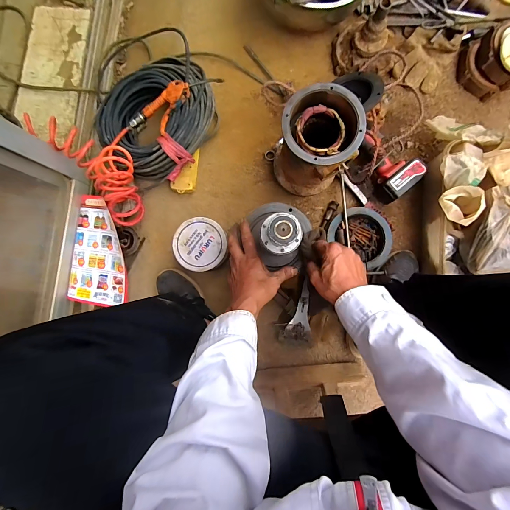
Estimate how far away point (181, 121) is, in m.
0.621
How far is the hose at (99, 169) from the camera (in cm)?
65.3
